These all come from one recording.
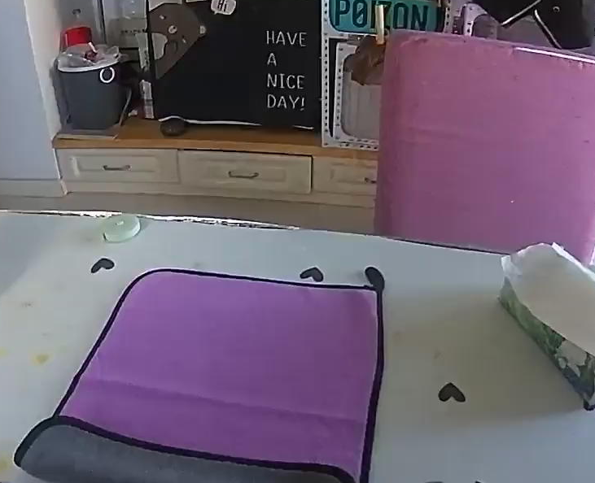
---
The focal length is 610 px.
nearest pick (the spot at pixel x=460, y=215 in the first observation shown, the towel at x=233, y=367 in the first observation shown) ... the towel at x=233, y=367 in the first observation shown
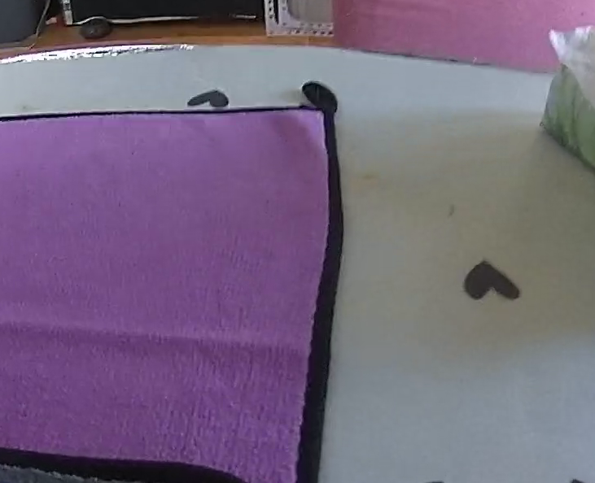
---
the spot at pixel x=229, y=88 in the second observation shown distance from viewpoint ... 0.4 meters
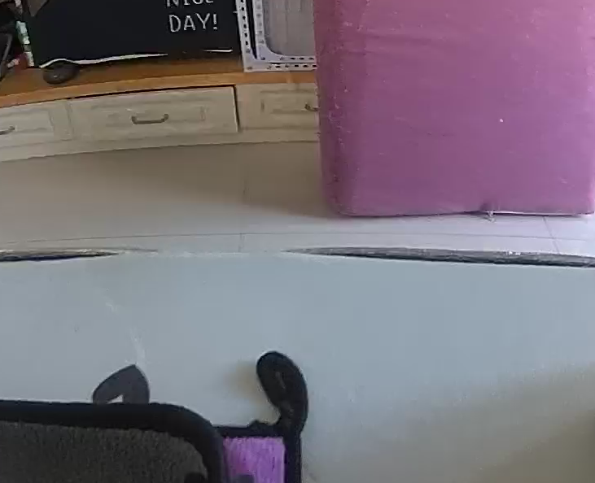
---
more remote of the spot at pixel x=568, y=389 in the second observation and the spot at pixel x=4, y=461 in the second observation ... the spot at pixel x=568, y=389 in the second observation
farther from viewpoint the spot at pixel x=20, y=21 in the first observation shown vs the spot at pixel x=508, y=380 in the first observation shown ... the spot at pixel x=20, y=21 in the first observation shown
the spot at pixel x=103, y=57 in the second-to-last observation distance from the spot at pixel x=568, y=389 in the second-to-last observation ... 0.4 meters
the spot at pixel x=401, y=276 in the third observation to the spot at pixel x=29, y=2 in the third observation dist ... 1.6 meters
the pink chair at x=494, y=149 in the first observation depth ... 1.7 meters
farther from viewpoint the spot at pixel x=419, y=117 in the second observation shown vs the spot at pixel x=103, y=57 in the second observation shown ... the spot at pixel x=103, y=57 in the second observation shown
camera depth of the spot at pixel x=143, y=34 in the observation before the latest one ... 1.8 meters
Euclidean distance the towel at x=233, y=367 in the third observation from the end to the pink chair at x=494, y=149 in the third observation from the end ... 1.4 meters
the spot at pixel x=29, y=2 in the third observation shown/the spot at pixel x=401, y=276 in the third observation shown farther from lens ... the spot at pixel x=29, y=2 in the third observation shown
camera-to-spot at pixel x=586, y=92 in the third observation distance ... 1.3 meters
